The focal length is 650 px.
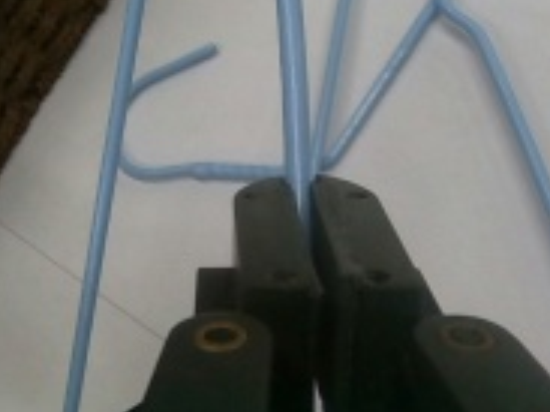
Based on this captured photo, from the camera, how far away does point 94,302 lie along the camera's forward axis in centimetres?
25.3

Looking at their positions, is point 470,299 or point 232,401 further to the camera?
point 470,299

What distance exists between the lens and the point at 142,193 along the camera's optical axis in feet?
0.85

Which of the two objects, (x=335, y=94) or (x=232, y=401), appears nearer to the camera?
(x=232, y=401)

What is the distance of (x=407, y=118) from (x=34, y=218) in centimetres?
16.0

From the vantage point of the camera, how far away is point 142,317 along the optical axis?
244mm

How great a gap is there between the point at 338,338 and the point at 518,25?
18.3 centimetres

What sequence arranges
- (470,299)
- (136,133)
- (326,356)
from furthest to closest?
(136,133)
(470,299)
(326,356)

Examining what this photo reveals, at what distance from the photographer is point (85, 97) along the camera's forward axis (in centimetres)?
28.6

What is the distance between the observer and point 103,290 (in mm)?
254

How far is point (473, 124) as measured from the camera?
0.730 feet

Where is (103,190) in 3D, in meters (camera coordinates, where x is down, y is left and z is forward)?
(-0.006, 0.071, 0.268)

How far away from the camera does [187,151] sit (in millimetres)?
259

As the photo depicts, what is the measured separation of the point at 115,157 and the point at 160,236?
4.3cm

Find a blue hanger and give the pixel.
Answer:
(287,22)

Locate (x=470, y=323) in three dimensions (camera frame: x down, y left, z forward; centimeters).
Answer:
(1.4, -2.2, 7.7)

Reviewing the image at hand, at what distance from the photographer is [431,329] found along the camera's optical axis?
0.07m

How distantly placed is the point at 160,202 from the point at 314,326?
184mm
